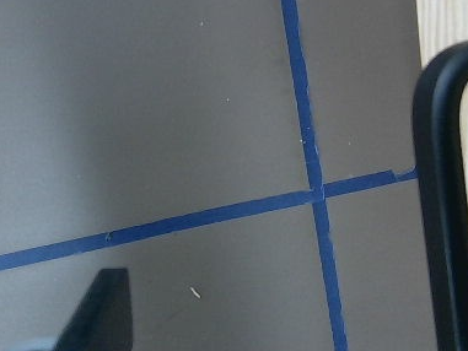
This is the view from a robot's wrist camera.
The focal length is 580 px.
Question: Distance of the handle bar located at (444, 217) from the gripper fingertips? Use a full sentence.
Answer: The handle bar located at (444, 217) sits 45 mm from the gripper's fingertips.

